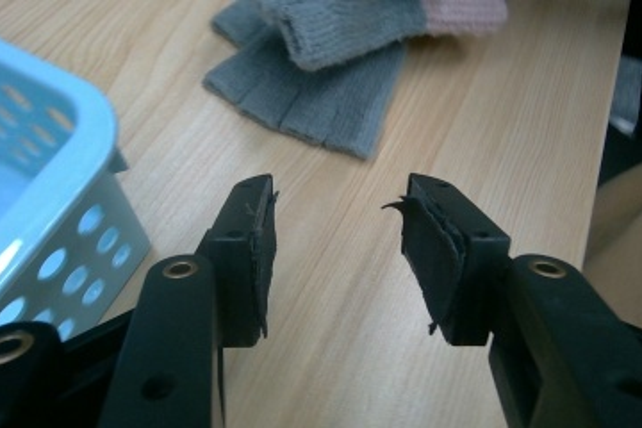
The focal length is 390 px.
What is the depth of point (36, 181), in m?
0.081
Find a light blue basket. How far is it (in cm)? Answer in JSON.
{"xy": [41, 245], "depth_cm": 7.8}
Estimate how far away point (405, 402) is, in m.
0.147
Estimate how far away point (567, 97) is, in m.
0.233
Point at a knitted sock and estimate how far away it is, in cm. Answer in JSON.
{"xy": [323, 106], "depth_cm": 20.1}
